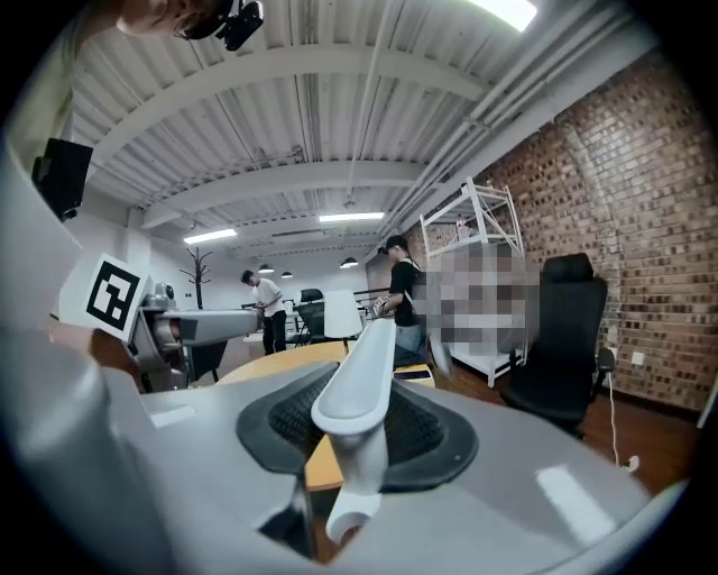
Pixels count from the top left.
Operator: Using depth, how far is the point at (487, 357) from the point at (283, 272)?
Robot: About 512.7 cm apart.
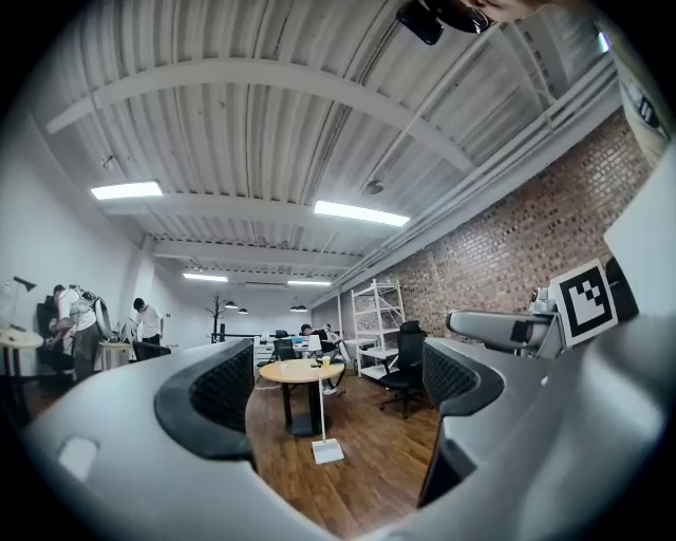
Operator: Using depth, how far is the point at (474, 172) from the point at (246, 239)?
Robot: About 397.4 cm apart.
